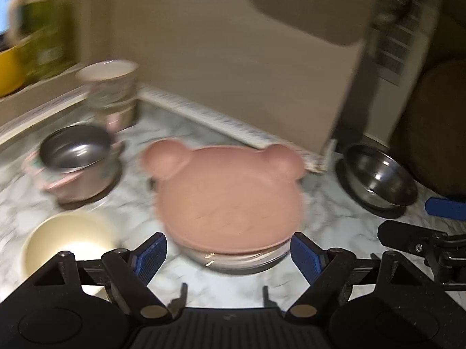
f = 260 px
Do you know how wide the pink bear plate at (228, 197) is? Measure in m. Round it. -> 0.20 metres
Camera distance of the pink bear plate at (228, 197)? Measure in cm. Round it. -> 37 centimetres
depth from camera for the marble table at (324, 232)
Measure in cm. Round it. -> 39 centimetres
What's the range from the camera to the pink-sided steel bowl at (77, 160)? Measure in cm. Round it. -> 36 centimetres
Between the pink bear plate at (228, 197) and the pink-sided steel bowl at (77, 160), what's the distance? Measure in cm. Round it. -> 25 centimetres
